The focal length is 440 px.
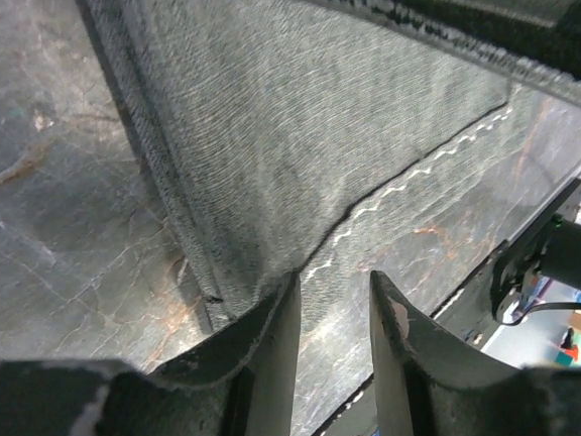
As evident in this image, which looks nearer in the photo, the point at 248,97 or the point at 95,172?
the point at 95,172

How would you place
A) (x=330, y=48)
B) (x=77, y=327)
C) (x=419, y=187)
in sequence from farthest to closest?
(x=419, y=187), (x=330, y=48), (x=77, y=327)

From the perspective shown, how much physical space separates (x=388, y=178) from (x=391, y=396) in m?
0.143

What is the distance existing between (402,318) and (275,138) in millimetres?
85

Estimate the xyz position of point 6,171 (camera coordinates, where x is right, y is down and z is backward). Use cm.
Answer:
(-6.8, -1.1, -11.3)

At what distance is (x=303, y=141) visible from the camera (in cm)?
16.6

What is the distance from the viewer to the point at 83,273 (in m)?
0.133

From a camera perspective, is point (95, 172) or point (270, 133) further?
point (270, 133)

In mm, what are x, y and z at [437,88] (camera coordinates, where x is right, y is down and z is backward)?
(74, -65, -214)

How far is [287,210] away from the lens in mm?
176

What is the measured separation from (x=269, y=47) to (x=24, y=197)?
0.083 meters

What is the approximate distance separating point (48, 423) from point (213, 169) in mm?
121

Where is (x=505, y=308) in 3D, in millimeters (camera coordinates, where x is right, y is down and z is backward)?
(213, 89, -407)

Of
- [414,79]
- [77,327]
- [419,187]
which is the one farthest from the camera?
[419,187]

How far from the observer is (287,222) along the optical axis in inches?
7.03

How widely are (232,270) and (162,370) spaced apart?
0.097 meters

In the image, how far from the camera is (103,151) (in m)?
0.125

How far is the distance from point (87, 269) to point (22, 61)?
0.058 meters

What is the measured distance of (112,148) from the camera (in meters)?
0.127

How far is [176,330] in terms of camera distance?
0.162 meters

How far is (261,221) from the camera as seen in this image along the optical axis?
0.559ft

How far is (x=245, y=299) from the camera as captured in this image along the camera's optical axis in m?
0.180

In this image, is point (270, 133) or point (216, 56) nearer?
point (216, 56)
